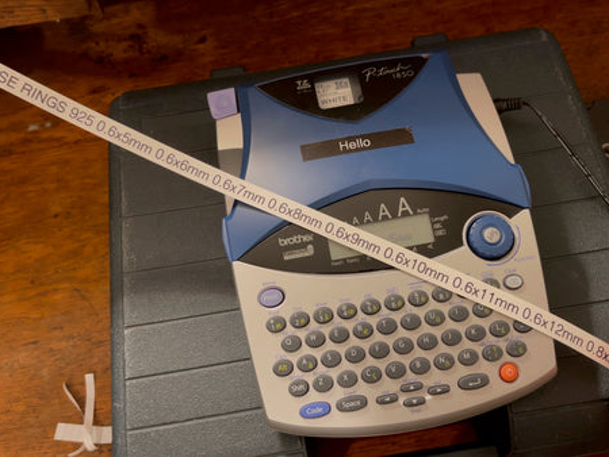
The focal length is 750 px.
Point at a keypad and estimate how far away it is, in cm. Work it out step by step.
Pixel: (395, 349)
Opposite edges: (271, 368), (531, 330)
Span in pixels = √((531 - 271)² + (368 - 330)²) = 263 px
Actual span ≈ 14.0 cm
Depth = focal length · actual span / span in pixels = 750 · 14.0 / 263 = 39.9 cm
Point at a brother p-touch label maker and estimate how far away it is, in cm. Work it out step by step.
Pixel: (398, 195)
Opposite edges: (347, 65), (414, 427)
Span in pixels = √((414 - 347)² + (427 - 65)²) = 368 px
Actual span ≈ 20.4 cm
Depth = focal length · actual span / span in pixels = 750 · 20.4 / 368 = 41.6 cm
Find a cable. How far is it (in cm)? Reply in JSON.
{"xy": [590, 177], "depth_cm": 46.6}
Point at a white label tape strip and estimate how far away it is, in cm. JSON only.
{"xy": [301, 212], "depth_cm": 41.7}
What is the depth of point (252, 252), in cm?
41.5
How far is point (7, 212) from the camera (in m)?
0.517
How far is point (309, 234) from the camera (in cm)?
41.9
